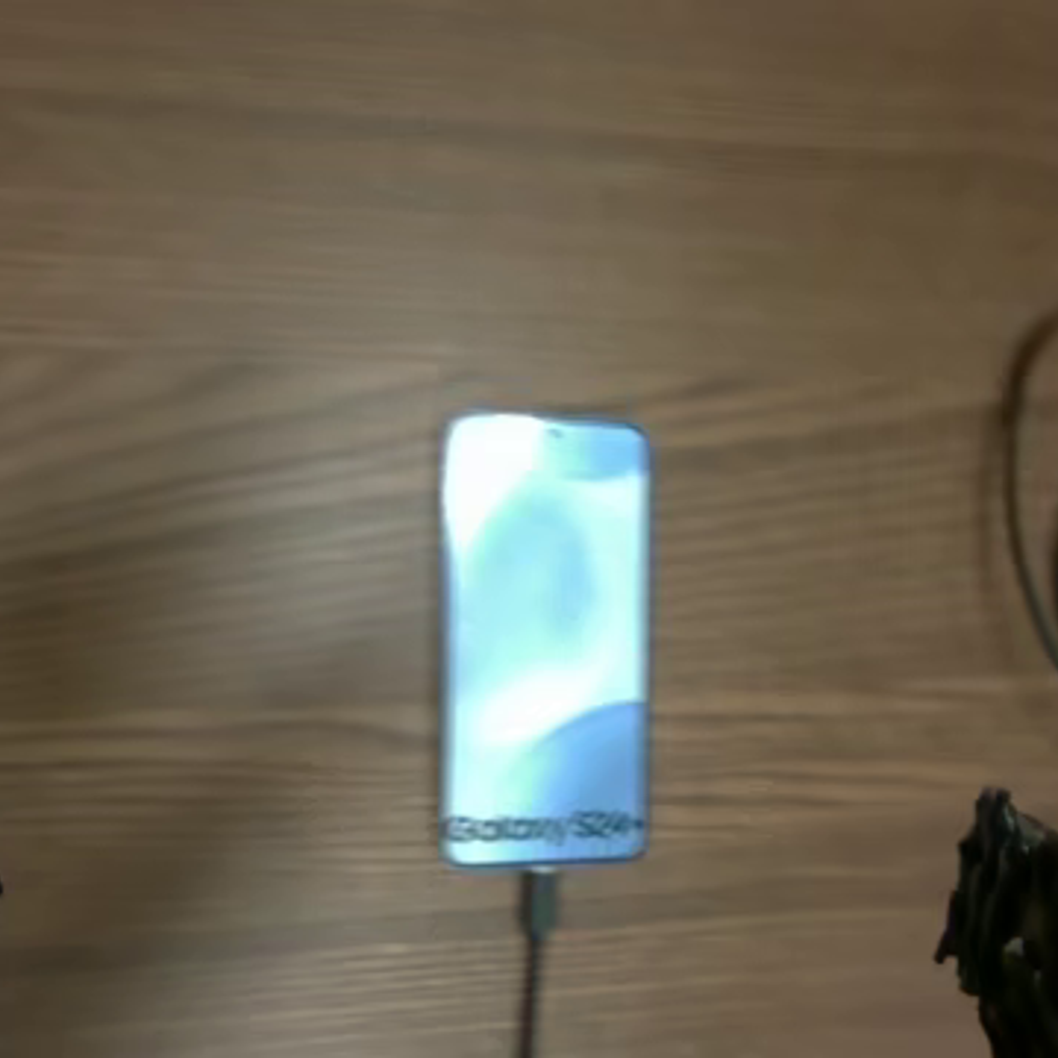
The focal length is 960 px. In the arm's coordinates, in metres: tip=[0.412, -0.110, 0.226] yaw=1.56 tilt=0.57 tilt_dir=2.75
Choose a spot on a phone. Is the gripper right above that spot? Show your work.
Phone: at (545, 474)
Spot straight below the gripper: (273, 672)
Gap right in the picture: about 0.093 m
Gap up in the picture: about 0.069 m
Picture right, in the arm's axes = (cos(yaw), sin(yaw)) = (cos(1.56), sin(1.56)) = (0.011, 1.000)
Picture up, in the arm's axes = (-sin(yaw), cos(yaw)) = (-1.000, 0.011)
Move = gap right * picture right + gap up * picture up = 0.093 * (0.011, 1.000) + 0.069 * (-1.000, 0.011) = (-0.068, 0.094) m
New position = tip + move = (0.412, -0.110) + (-0.068, 0.094) = (0.344, -0.016) m
Length of the move = sqrt((-0.068)^2 + 0.094^2) = 0.116 m
Lined up (within 0.02 m)? 0.116 >= 0.02, so no
